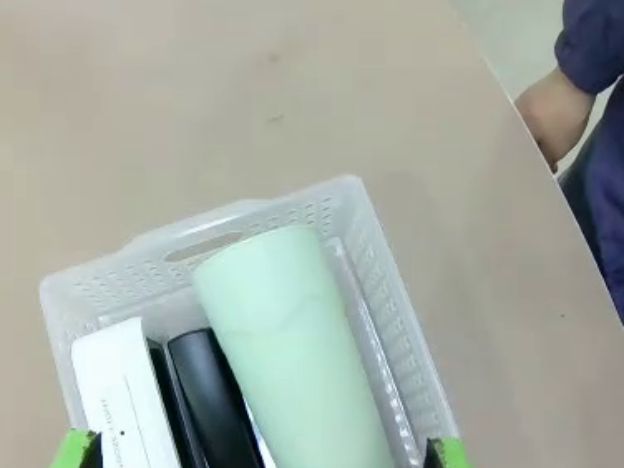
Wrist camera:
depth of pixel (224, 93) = 42.3 centimeters.
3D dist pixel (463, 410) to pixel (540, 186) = 17.3 centimeters.
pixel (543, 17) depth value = 148.1 centimeters.
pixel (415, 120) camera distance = 43.1 centimeters.
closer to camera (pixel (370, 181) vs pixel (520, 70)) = Pixel (370, 181).
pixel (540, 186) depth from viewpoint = 42.8 centimeters.
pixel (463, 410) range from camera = 38.0 centimeters.
